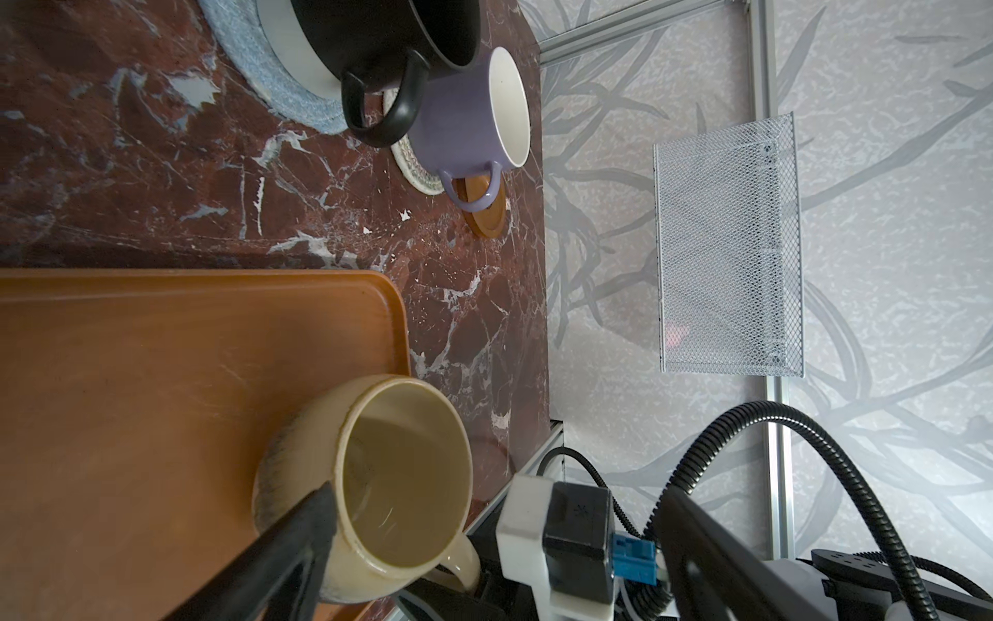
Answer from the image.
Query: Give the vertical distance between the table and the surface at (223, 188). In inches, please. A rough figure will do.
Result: approximately 0 inches
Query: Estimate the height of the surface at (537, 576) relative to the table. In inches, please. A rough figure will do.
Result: approximately 6 inches
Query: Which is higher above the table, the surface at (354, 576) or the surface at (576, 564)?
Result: the surface at (576, 564)
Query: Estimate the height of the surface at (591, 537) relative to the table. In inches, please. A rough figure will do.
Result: approximately 7 inches
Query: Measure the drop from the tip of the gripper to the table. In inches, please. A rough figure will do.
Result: approximately 6 inches
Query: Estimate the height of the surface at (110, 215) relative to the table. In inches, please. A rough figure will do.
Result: approximately 0 inches
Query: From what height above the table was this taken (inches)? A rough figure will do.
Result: approximately 8 inches
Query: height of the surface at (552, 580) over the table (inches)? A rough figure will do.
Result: approximately 6 inches
